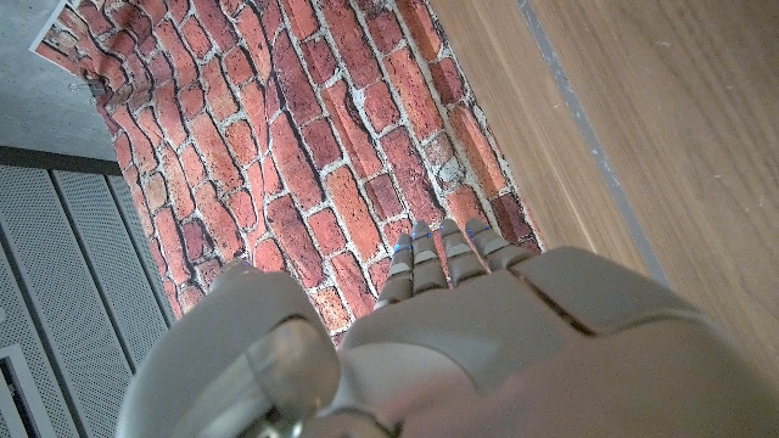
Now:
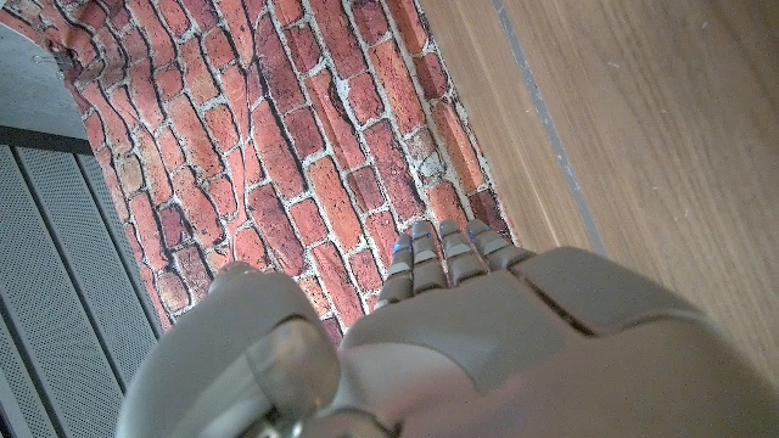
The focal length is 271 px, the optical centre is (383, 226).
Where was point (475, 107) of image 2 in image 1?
[494, 109]
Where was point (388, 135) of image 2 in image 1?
[405, 142]
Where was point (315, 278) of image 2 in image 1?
[334, 288]
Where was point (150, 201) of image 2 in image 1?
[173, 216]
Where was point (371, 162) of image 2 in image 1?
[389, 169]
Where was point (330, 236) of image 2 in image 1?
[348, 246]
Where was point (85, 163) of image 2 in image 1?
[115, 184]
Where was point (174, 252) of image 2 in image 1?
[196, 265]
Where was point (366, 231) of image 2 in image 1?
[385, 240]
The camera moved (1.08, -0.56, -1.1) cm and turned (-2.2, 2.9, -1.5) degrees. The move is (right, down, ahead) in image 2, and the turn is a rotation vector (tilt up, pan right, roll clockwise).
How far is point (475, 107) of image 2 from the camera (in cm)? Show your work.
In image 1: (494, 109)
Lens distortion: small, but non-square pixels can throw off triangulation
Depth by eye ~ 48.2 cm
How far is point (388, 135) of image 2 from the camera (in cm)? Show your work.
In image 1: (405, 142)
Lens distortion: small, but non-square pixels can throw off triangulation
Depth by eye ~ 55.3 cm
